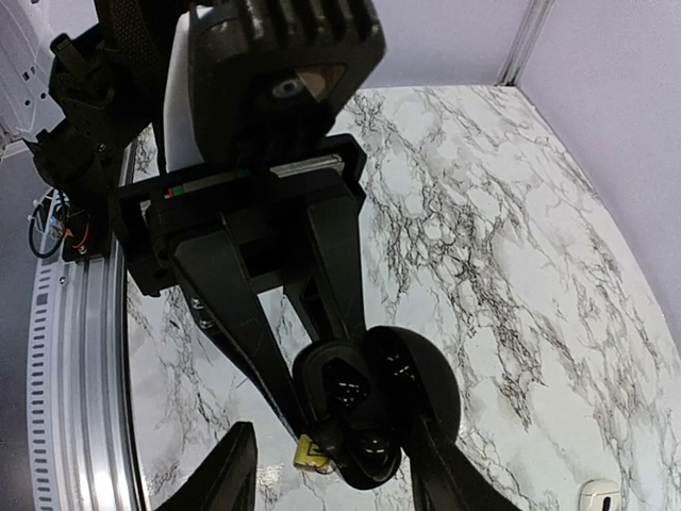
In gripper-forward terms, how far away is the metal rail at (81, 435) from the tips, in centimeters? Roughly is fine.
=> 11
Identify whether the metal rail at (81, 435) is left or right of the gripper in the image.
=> left
